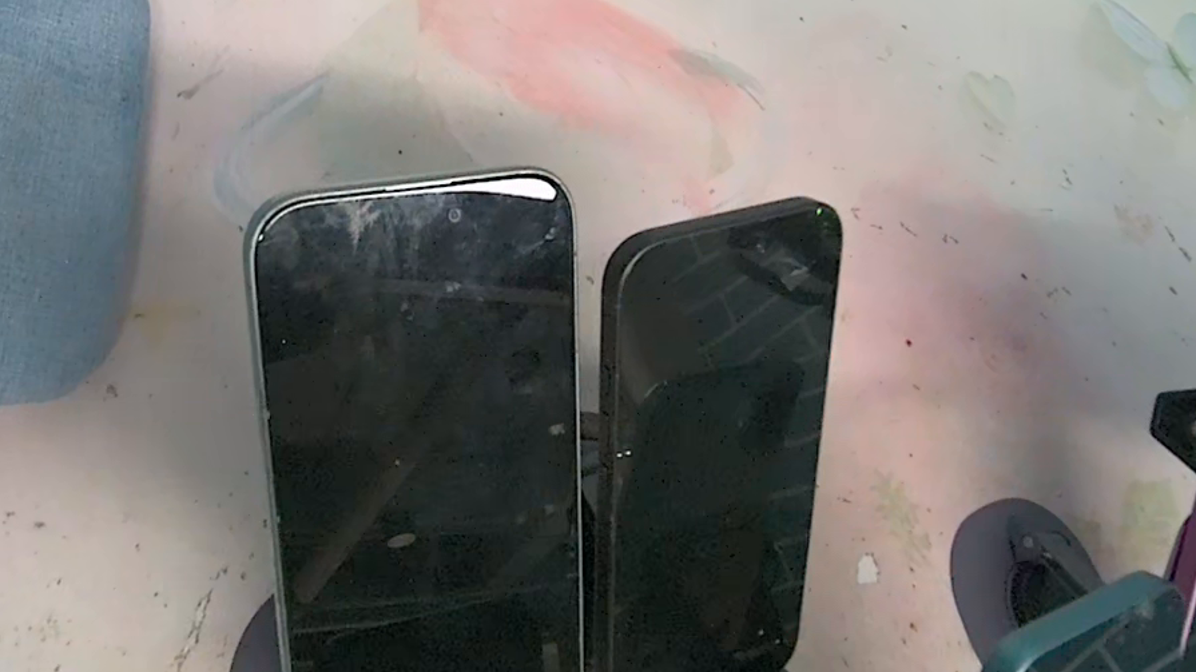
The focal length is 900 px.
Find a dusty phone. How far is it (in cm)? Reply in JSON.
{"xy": [412, 287], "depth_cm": 18.5}
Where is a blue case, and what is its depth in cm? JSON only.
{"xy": [28, 210], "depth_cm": 28.0}
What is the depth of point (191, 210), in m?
0.332
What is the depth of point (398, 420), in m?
0.189
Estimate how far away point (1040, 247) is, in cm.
47.2
